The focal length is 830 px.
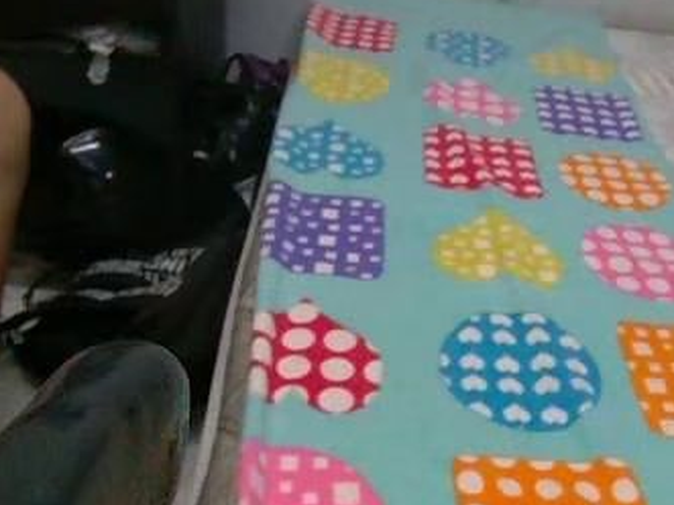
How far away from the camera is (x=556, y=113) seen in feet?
3.57

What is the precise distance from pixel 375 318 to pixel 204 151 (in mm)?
529

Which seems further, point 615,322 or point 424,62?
point 424,62

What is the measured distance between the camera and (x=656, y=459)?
588mm

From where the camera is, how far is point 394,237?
809 mm

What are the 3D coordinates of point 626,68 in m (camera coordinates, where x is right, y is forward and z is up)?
(0.441, 1.265, 0.278)

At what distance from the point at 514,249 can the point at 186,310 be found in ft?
1.33

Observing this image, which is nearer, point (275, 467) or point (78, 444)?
point (78, 444)

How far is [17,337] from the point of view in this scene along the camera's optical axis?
120.6 centimetres

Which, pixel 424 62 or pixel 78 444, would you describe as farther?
pixel 424 62

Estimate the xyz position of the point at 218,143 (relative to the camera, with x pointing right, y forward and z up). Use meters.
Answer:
(-0.153, 1.132, 0.141)

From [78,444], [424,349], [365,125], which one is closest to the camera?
[78,444]

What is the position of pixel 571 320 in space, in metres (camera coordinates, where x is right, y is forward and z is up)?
(0.210, 0.723, -0.061)

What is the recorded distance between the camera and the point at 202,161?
45.08 inches

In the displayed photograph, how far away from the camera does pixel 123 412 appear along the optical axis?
0.266 feet

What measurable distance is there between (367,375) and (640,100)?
2.392 ft

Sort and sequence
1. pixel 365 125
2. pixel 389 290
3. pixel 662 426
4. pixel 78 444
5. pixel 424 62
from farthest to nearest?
pixel 424 62 > pixel 365 125 > pixel 389 290 > pixel 662 426 > pixel 78 444

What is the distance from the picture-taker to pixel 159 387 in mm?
92

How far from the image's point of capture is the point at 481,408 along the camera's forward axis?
24.49 inches

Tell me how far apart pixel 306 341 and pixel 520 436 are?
0.612 feet

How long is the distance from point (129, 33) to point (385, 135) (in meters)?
0.39

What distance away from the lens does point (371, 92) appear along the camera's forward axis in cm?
107.0

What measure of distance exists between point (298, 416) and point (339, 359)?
7.4 centimetres
